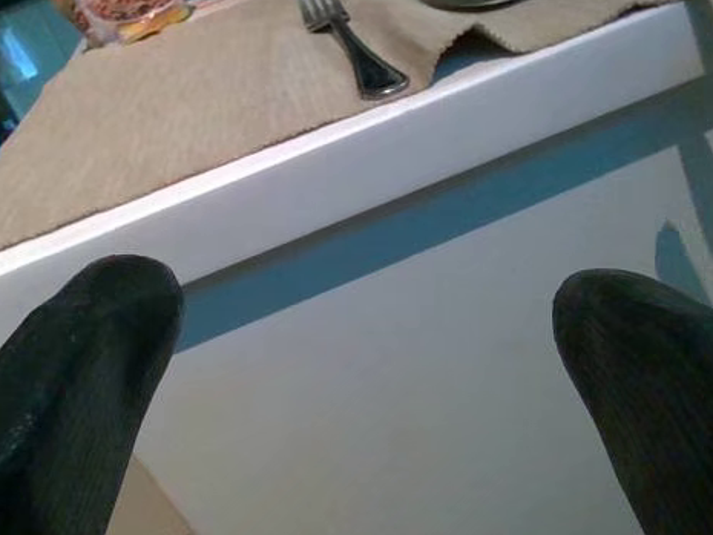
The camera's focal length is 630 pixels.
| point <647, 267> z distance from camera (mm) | 343 |
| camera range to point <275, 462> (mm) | 356 |
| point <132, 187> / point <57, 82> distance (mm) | 288 |
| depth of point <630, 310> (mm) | 86 |
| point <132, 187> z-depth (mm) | 260 |
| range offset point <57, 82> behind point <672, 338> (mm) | 403 |
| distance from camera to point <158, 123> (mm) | 319 |
